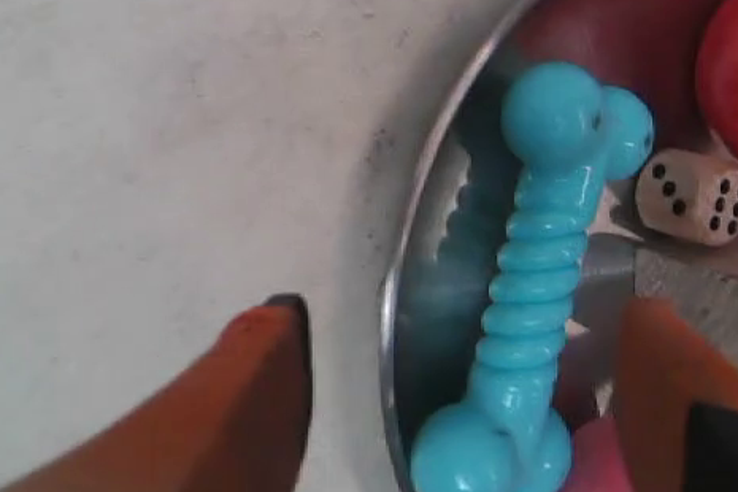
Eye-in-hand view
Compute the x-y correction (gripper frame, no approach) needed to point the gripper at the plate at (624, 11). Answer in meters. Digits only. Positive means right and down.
(0.052, -0.022)

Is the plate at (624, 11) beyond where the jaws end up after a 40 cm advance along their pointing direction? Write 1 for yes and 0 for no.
0

